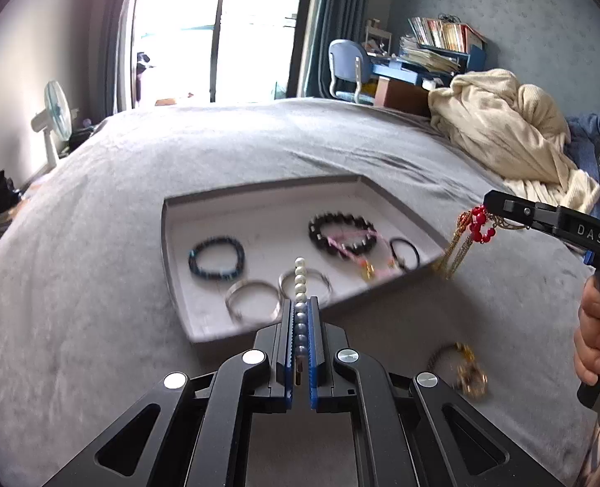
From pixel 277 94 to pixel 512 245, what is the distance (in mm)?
2515

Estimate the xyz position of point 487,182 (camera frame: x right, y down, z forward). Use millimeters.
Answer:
(653, -213, 695)

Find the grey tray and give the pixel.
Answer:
(169, 236)

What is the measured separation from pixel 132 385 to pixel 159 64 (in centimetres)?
304.5

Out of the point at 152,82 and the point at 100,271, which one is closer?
the point at 100,271

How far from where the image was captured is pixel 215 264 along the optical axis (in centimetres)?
24.2

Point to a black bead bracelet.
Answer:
[341, 236]

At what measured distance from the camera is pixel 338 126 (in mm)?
745

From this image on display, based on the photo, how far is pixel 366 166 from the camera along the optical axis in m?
0.502

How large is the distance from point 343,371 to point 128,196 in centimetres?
38.0

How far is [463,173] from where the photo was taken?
69.2 centimetres

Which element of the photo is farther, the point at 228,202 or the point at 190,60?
the point at 190,60

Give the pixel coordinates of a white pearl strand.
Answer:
(300,278)

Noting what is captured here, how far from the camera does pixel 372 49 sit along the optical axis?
1.799 meters

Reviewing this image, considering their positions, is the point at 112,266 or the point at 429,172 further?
the point at 429,172

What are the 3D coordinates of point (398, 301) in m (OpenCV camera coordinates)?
(0.099, 0.058, 0.239)

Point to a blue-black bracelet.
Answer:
(217, 258)

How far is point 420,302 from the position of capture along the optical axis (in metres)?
0.241

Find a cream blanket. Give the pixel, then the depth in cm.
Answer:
(505, 133), 67.0 cm

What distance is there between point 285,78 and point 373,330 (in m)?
2.664

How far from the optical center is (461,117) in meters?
0.864

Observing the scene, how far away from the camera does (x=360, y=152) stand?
0.573 metres

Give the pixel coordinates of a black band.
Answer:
(404, 253)
